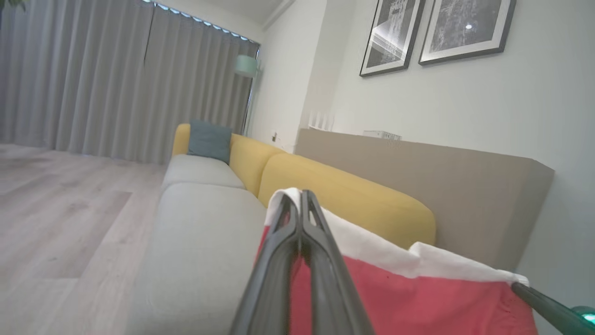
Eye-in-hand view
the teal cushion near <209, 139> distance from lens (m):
2.6
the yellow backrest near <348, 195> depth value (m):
0.9
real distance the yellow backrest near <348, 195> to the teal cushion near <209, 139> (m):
2.2
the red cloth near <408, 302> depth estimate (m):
0.2
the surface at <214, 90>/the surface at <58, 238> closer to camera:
surface at <58, 238>
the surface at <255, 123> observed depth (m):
3.1
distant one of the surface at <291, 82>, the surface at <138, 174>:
surface at <138, 174>
